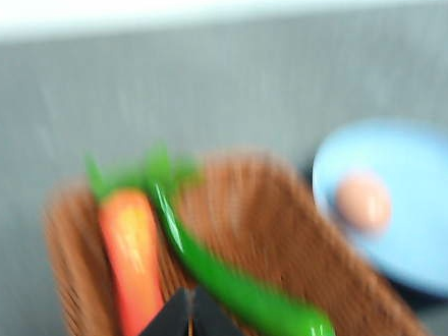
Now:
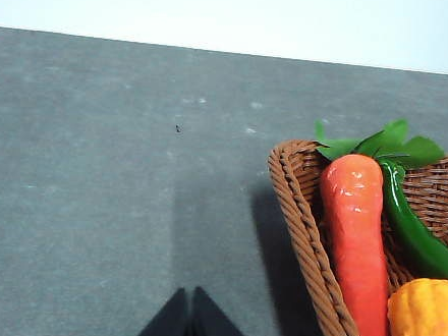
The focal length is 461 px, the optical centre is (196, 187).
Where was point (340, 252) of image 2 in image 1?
[119, 303]
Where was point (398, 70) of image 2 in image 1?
[198, 16]
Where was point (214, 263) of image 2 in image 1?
[15, 330]
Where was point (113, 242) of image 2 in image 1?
out of view
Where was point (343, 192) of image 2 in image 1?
[116, 241]
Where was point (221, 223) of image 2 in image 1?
[20, 276]
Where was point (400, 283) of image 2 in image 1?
hidden
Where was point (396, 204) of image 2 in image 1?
[173, 228]
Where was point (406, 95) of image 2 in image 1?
[205, 49]
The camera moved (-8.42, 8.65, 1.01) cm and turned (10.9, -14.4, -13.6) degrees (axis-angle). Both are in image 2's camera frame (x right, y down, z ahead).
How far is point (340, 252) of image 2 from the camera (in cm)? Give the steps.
Same point in image 1: (119, 303)
Lens distortion: small
Corrected for the turn = (119, 303) rotated by (-10.9, 14.4, 13.6) degrees = (197, 390)
Disparity in x = 197 − 340 = -143 px
Pixels from centre = 197 − 196 = 1 px
Depth = (focal length × move right − pixels from centre × move ahead) / disparity = (461 × (-8.42) − 1 × 1.01) / (-143) = (-3881.62 − 1.01) / (-143) = -3882.63 / (-143) = 27.2 cm
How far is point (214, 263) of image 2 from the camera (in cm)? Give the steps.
Same point in image 1: (15, 330)
Lens distortion: small
Corrected for the turn = (15, 330) rotated by (-10.9, 14.4, 13.6) degrees = (93, 383)
Disparity in x = 93 − 214 = -121 px
Pixels from centre = 93 − 196 = -103 px
Depth = (focal length × move right − pixels from centre × move ahead) / disparity = (461 × (-8.42) − (-103) × 1.01) / (-121) = (-3881.62 − (-104.03)) / (-121) = -3777.59 / (-121) = 31.2 cm
